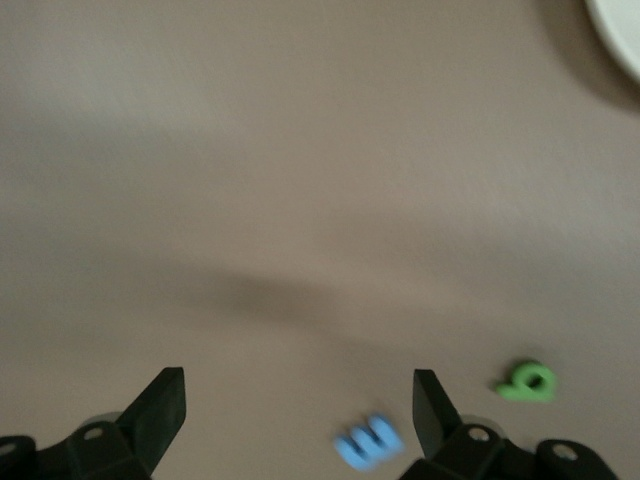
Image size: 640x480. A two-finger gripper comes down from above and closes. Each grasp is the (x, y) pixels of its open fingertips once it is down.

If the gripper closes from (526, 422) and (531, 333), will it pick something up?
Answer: Yes

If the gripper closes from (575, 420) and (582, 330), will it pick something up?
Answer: No

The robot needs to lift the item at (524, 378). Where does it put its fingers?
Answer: [[518, 408], [533, 344]]

